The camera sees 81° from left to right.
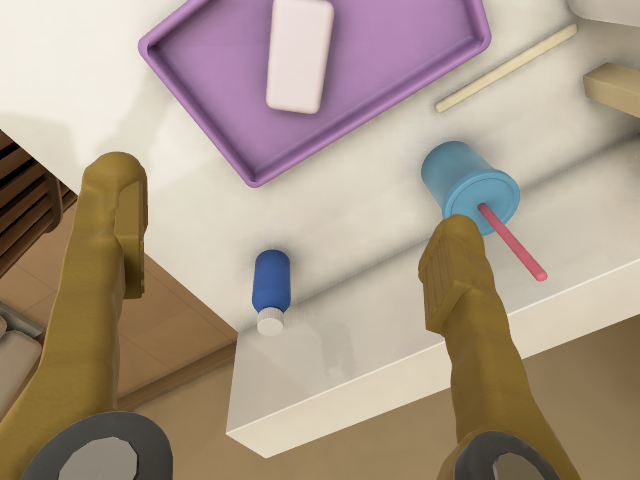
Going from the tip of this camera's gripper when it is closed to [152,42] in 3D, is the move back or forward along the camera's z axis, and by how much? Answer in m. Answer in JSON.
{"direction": "forward", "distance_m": 0.166}

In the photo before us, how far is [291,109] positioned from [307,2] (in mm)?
83

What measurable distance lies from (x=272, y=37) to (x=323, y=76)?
52mm

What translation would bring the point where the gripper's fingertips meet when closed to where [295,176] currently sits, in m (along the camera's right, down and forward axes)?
(-0.019, -0.062, 0.276)

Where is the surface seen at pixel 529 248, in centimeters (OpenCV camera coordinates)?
(21.7, 0.9, 38.5)

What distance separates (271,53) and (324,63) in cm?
4.5

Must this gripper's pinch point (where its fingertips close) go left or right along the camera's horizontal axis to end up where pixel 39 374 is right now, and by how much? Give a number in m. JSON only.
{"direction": "left", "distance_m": 0.037}

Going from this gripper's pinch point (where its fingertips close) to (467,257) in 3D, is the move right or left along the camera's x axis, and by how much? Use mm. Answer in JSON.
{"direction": "right", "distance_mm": 56}

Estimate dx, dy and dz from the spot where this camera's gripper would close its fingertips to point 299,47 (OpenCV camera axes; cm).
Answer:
(-0.9, -15.1, 17.1)

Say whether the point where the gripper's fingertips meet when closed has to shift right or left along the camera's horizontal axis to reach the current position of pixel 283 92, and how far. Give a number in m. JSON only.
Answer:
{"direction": "left", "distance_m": 0.024}

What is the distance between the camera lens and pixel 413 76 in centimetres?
34.9

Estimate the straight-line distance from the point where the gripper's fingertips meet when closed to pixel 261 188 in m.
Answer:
0.29

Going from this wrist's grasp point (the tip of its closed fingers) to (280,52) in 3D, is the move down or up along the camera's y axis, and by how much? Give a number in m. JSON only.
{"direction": "up", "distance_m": 0.147}

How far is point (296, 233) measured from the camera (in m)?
0.46

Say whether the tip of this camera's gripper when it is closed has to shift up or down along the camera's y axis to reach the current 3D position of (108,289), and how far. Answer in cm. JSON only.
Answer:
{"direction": "down", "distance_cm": 1.8}

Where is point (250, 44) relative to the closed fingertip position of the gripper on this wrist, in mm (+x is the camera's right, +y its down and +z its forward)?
(-53, -163, 190)

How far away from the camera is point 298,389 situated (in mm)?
417

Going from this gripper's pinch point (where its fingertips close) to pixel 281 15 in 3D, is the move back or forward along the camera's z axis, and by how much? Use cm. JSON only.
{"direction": "forward", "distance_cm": 15.7}

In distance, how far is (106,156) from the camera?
0.11 metres

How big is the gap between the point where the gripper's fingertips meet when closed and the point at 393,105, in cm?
25.3
